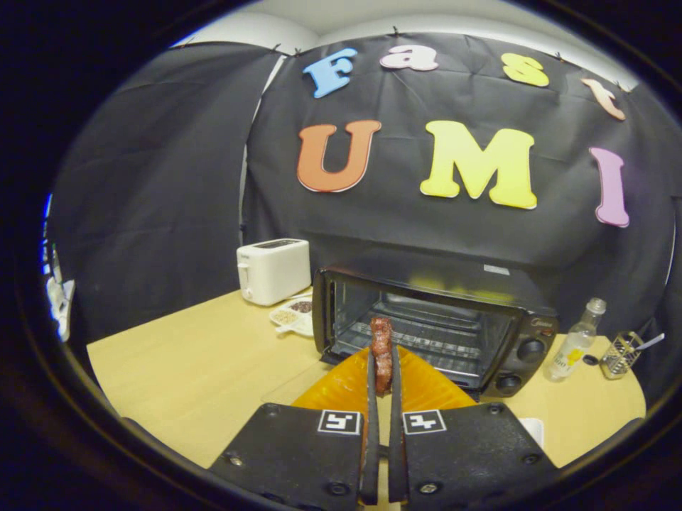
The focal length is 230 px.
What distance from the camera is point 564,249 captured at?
1.338ft

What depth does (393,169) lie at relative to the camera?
64.1cm

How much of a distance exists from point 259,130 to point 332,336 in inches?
39.59

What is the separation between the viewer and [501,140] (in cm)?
46.8

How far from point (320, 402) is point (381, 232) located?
2.090 ft

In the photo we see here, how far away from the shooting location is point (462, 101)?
497 millimetres

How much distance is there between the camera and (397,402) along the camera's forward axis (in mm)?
75

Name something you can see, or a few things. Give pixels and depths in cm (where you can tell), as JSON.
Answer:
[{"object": "small divided dish", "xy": [293, 314], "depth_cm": 50.6}, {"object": "clear bottle", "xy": [573, 348]}, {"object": "wire holder", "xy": [619, 353]}, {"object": "black electric oven", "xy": [435, 319]}, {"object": "white tray", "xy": [532, 429]}, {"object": "white toaster", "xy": [273, 269], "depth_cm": 55.6}]

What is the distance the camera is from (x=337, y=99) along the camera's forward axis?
2.248 ft

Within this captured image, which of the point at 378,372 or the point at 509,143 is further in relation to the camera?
the point at 509,143

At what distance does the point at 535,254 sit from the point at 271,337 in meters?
0.71

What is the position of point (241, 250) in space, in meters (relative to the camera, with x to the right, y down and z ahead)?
(-0.259, -0.014, 0.547)

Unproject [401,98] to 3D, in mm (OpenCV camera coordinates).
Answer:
(177, -624, 588)

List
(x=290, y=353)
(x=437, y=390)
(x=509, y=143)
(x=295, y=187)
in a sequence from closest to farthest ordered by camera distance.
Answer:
(x=437, y=390)
(x=290, y=353)
(x=509, y=143)
(x=295, y=187)

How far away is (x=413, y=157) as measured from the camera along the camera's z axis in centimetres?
60.8

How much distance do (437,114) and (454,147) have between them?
6.10 inches

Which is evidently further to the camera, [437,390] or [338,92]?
[338,92]

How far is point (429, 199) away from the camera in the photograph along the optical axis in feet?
1.98
